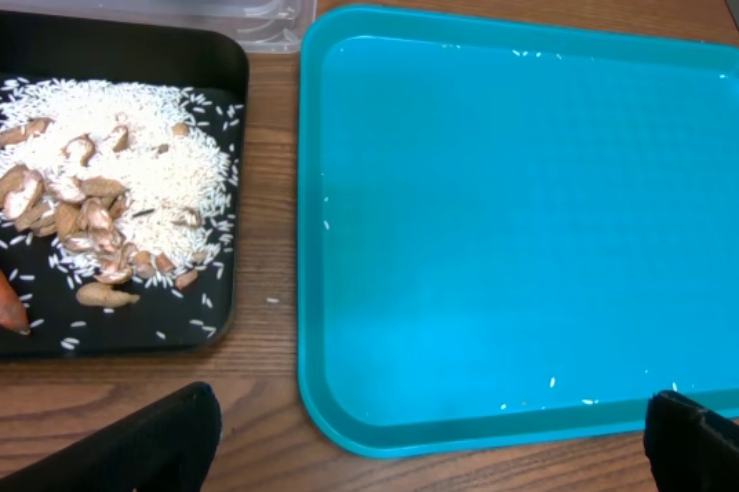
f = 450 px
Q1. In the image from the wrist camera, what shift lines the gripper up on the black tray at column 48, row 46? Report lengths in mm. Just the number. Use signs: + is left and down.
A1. (219, -65)

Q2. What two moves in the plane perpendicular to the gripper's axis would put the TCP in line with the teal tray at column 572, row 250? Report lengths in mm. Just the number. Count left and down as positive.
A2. (-96, 65)

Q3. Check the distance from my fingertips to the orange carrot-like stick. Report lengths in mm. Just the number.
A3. 238

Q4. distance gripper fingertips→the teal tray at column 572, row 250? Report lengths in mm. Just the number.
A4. 238

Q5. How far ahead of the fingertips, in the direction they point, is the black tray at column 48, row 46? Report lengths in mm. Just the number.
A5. 207

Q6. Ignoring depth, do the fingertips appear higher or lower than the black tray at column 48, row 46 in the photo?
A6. lower

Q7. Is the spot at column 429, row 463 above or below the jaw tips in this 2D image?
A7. below

